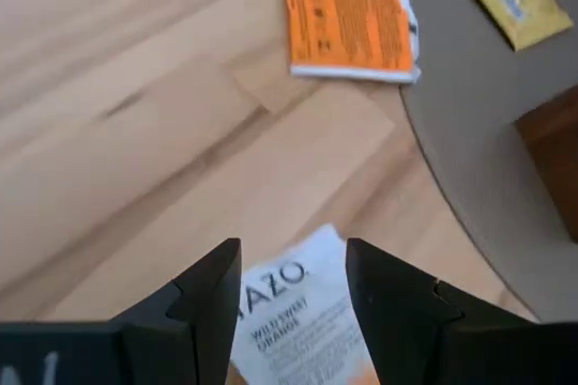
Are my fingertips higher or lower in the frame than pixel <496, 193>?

Lower.

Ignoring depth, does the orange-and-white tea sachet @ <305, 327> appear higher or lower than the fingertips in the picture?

Lower.

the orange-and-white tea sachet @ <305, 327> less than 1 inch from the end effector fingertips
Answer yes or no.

No.

